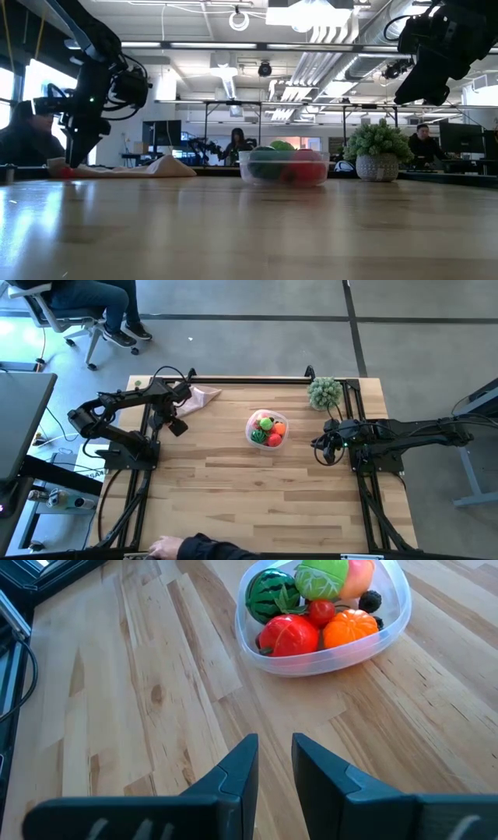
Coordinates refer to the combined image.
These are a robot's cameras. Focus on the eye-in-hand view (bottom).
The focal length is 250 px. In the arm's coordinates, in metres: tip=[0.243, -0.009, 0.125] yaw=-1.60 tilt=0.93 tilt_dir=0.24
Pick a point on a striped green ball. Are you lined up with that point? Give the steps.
Striped green ball: at (272, 593)
Going straight down, the gripper lands at: (318, 795)
Gap right in the picture: about -0.015 m
Gap up in the picture: about 0.202 m
Picture right, in the arm's axes = (cos(yaw), sin(yaw)) = (cos(-1.60), sin(-1.60)) = (-0.029, -1.000)
Picture up, in the arm's axes = (-sin(yaw), cos(yaw)) = (1.000, -0.029)
Move = gap right * picture right + gap up * picture up = -0.015 * (-0.029, -1.000) + 0.202 * (1.000, -0.029) = (0.202, 0.009) m
New position = tip + move = (0.243, -0.009) + (0.202, 0.009) = (0.445, 0.000) m
Length of the move = sqrt(0.202^2 + 0.009^2) = 0.202 m
Lined up (within 0.02 m)? 0.202 >= 0.02, so no
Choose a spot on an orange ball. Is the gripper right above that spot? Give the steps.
Orange ball: at (350, 628)
Going straight down, the gripper lands at: (318, 795)
Gap right in the picture: about 0.056 m
Gap up in the picture: about 0.153 m
Picture right, in the arm's axes = (cos(yaw), sin(yaw)) = (cos(-1.60), sin(-1.60)) = (-0.029, -1.000)
Picture up, in the arm's axes = (-sin(yaw), cos(yaw)) = (1.000, -0.029)
Move = gap right * picture right + gap up * picture up = 0.056 * (-0.029, -1.000) + 0.153 * (1.000, -0.029) = (0.151, -0.060) m
New position = tip + move = (0.243, -0.009) + (0.151, -0.060) = (0.394, -0.069) m
Length of the move = sqrt(0.151^2 + (-0.060)^2) = 0.162 m
Lined up (within 0.02 m)? 0.162 >= 0.02, so no
